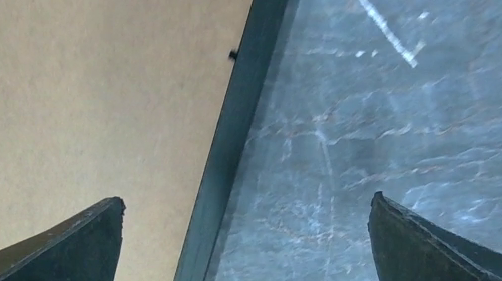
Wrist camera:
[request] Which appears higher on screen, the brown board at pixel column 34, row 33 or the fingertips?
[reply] The brown board at pixel column 34, row 33 is higher in the shot.
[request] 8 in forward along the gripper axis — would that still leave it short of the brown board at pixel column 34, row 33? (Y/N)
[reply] N.
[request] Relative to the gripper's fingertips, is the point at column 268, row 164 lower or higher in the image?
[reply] In the image, the point at column 268, row 164 appears higher than the gripper's fingertips.
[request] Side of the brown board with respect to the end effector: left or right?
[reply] Left for the brown board.
